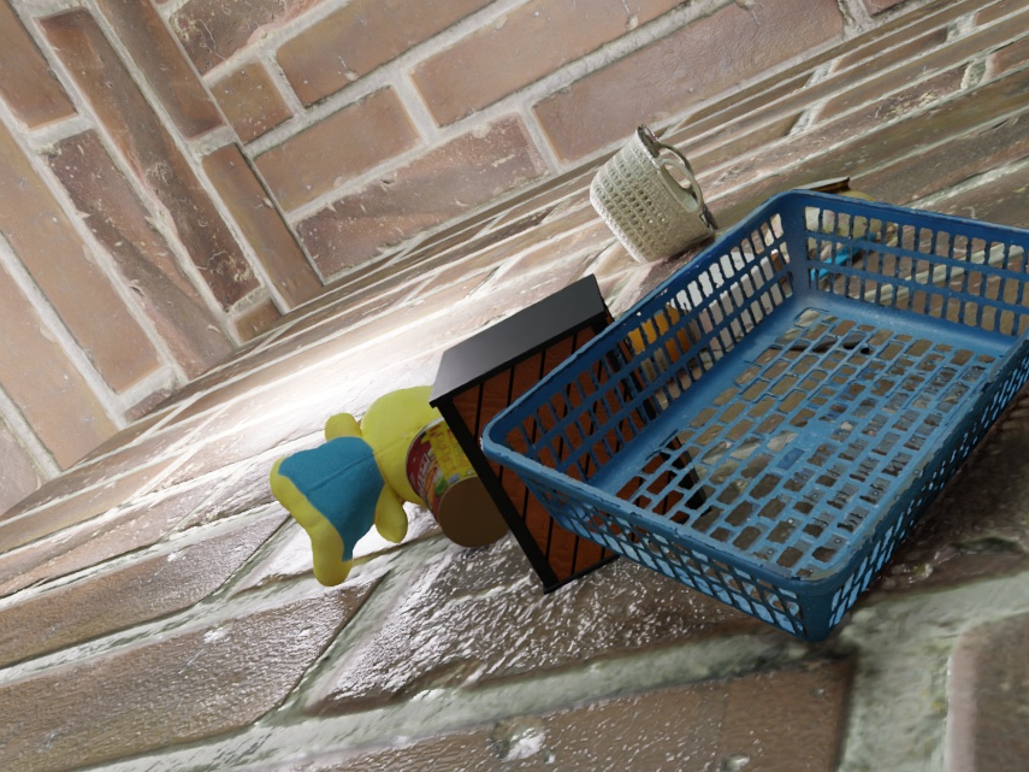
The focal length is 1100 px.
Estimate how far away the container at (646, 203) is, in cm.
165.9
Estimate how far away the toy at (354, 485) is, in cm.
108.5
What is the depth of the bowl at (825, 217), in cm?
123.6
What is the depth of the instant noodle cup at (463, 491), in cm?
99.7
